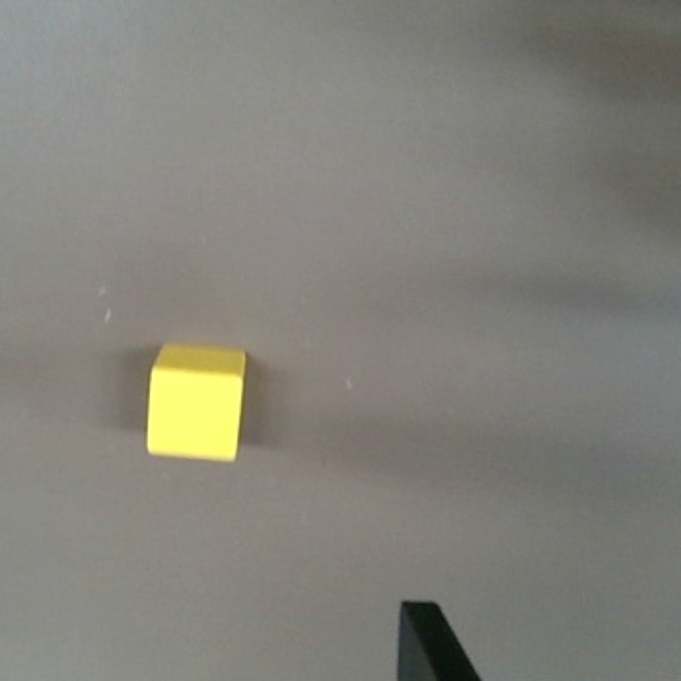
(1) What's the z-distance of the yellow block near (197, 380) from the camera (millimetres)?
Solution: around 410 millimetres
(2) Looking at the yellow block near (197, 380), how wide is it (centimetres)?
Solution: around 5 centimetres
